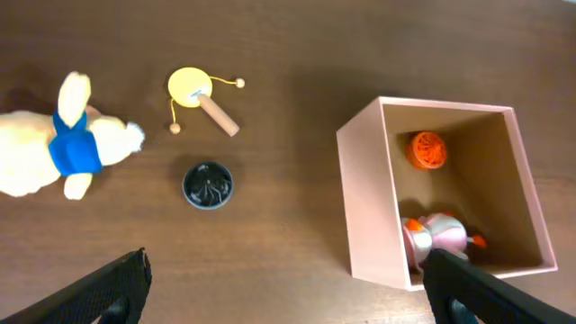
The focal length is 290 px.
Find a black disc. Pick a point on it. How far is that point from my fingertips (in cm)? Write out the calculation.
Where the fingertips would meet: at (286, 266), depth ~ 9.5 cm
Black disc: at (207, 184), depth ~ 30.7 cm
Forward = object depth - fingertip depth = 30.7 - 9.5 = 21.2 cm
Right of the fingertips ~ -8.5 cm
Down from the fingertips ~ -1.2 cm
Total distance = sqrt(forward**2 + right**2 + down**2) = sqrt(21.2**2 + (-8.5)**2 + (-1.2)**2) = 22.9 cm
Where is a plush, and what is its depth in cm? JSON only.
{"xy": [54, 148], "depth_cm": 25.0}
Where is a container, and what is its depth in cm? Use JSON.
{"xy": [369, 207], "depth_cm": 31.5}
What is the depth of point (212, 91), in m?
0.36
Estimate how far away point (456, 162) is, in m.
0.42
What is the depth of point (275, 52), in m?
0.41
